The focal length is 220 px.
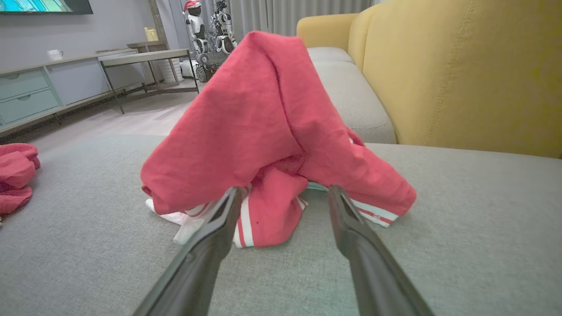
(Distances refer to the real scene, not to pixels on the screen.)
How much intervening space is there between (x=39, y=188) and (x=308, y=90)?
0.403 m

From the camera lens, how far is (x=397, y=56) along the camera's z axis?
63.6 cm

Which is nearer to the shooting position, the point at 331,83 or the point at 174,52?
the point at 331,83

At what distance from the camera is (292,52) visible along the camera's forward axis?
0.177 m

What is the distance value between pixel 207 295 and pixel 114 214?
9.09 inches

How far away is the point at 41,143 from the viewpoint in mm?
1515

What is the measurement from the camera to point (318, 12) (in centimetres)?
297.1

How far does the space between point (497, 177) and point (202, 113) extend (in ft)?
1.122

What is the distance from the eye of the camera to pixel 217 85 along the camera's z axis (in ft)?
0.549

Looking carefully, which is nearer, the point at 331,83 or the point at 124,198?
the point at 124,198

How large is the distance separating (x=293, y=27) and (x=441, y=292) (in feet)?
12.265

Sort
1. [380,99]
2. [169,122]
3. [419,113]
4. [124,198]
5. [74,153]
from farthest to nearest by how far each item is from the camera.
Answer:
[169,122] > [380,99] > [419,113] > [74,153] > [124,198]

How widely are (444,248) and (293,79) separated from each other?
0.611 ft

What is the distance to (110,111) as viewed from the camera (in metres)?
2.061

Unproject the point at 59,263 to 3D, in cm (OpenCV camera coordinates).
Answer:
(-20.5, 8.1, 19.0)

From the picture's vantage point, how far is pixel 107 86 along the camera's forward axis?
2106mm

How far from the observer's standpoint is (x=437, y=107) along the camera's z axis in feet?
1.418

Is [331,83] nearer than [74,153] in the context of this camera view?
No

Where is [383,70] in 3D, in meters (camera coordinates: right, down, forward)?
(0.375, -0.389, 0.789)

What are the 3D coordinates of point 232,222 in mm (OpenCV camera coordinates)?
(-21, 20, 94)

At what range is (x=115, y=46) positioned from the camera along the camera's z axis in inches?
96.75

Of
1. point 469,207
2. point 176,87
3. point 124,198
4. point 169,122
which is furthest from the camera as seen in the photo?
point 176,87

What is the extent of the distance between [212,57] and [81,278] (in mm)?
3436
